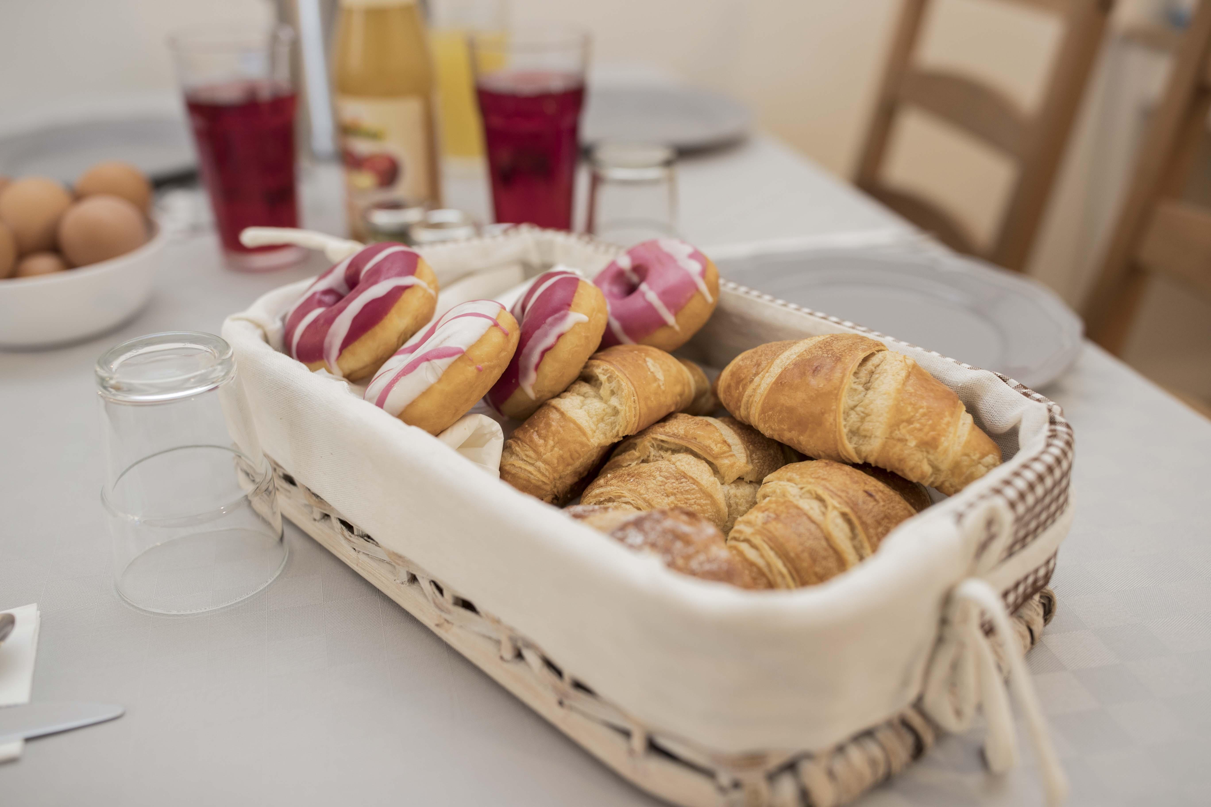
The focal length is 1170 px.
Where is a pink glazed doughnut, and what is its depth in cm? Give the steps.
Location: (446, 366)
Edges: (388, 413), (511, 315)
Span in the image = √((511 - 388)² + (413 - 315)²) = 157 px
Actual span ≈ 6.4 cm
Depth = focal length × actual span / span in the image = 1170 × 6.4 / 157 = 47.7 cm
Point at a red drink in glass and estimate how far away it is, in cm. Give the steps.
Location: (243, 132)
Edges: (227, 25), (263, 268)
Span in the image = √((263 - 227)² + (268 - 25)²) = 246 px
Actual span ≈ 16.5 cm
Depth = focal length × actual span / span in the image = 1170 × 16.5 / 246 = 78.5 cm
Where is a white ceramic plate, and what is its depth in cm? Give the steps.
Location: (928, 305)
Edges: (717, 262), (1080, 341)
Span in the image = √((1080 - 717)² + (341 - 262)²) = 371 px
Actual span ≈ 23.1 cm
Depth = focal length × actual span / span in the image = 1170 × 23.1 / 371 = 72.8 cm
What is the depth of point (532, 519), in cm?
39.8
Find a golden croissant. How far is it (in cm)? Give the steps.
Location: (859, 409)
Edges: (728, 366), (999, 455)
Span in the image = √((999 - 728)² + (455 - 366)²) = 285 px
Actual span ≈ 11.6 cm
Depth = focal length × actual span / span in the image = 1170 × 11.6 / 285 = 47.6 cm
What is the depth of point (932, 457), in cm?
46.1
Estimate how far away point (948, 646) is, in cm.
40.2
